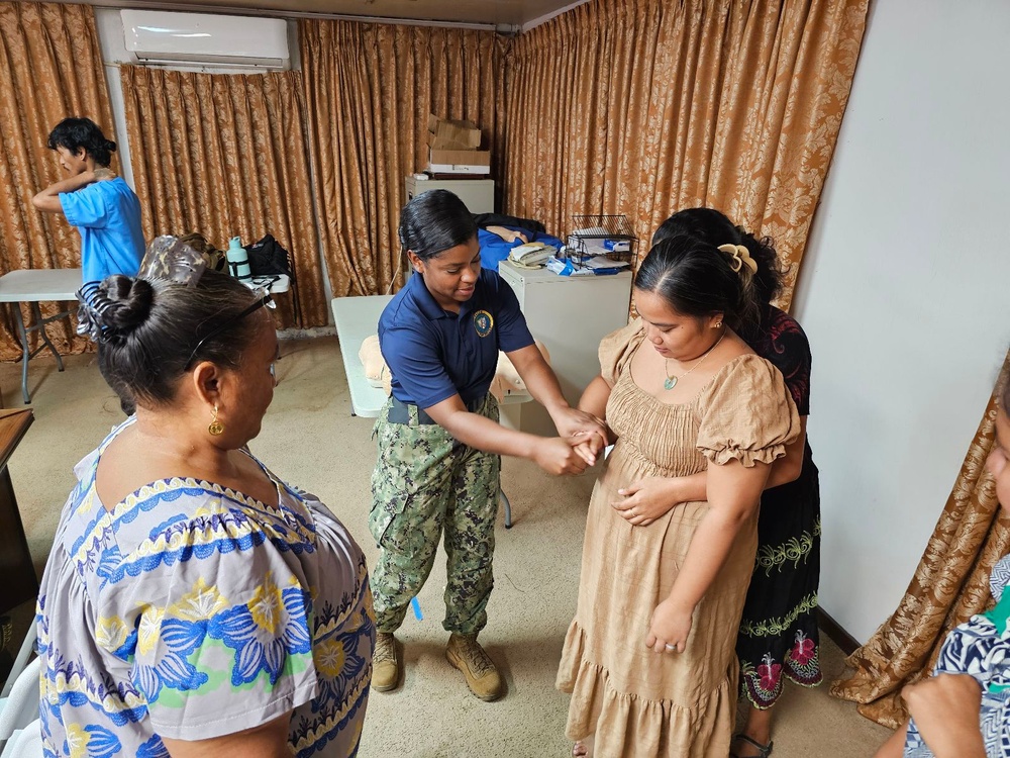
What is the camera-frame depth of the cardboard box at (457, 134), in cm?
438.7
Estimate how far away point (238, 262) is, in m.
3.96
